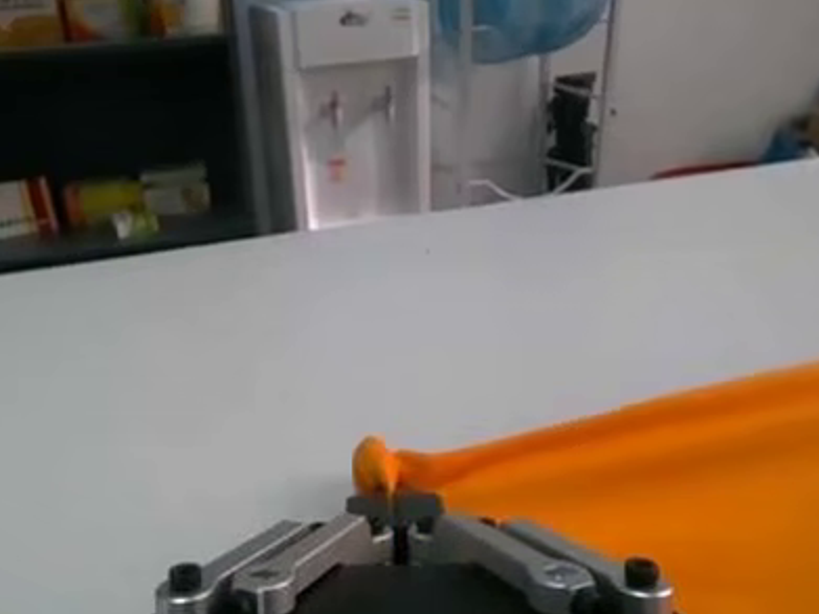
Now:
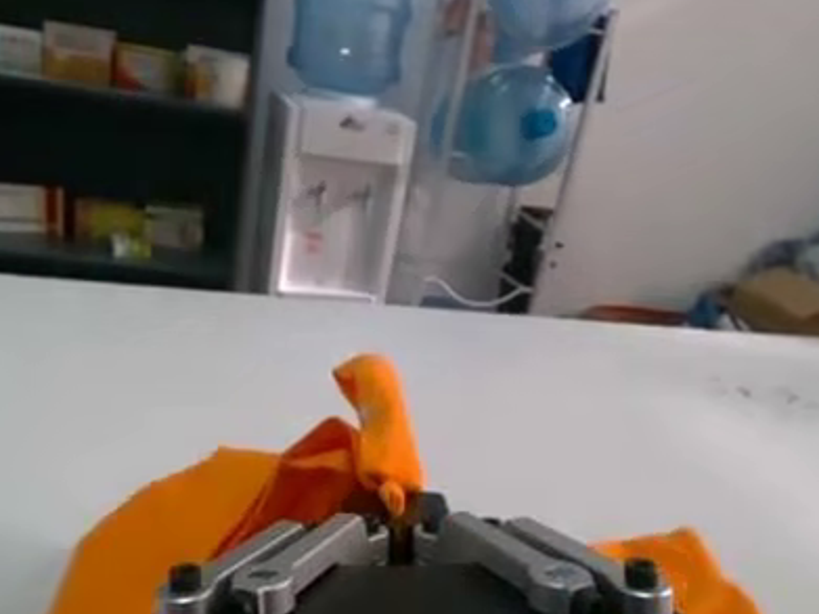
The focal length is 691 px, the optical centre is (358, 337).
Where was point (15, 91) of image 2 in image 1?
out of view
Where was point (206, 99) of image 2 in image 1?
[178, 33]
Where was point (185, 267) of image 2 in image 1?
[198, 232]
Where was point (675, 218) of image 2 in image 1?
[730, 54]
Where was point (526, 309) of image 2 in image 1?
[589, 193]
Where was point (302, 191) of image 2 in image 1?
[312, 113]
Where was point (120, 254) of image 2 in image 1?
[124, 235]
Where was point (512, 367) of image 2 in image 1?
[731, 246]
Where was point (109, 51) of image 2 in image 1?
[56, 3]
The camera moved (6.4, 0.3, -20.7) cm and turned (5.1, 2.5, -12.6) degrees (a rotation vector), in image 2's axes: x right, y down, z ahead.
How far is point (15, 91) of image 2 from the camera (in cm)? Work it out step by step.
In image 1: out of view, so can't triangulate
Depth ≈ 165.7 cm
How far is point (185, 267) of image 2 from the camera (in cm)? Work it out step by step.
In image 1: (198, 232)
Lens distortion: small
Corrected for the turn = (198, 232) rotated by (-5.1, -2.5, 12.6) degrees = (188, 258)
Shift in y = 258 - 267 = -9 px, too small to triangulate
Depth ≈ 170.2 cm
